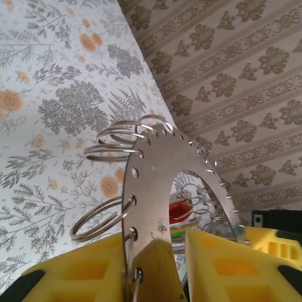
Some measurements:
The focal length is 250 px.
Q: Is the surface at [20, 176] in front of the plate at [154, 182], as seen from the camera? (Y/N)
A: N
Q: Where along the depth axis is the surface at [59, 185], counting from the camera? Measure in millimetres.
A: 358 mm
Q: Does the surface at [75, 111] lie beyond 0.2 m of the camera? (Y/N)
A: Y
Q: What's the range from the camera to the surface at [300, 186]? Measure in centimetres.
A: 66.5 cm
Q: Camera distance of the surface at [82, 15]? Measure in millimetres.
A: 532 mm
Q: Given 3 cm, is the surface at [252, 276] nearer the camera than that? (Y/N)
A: N
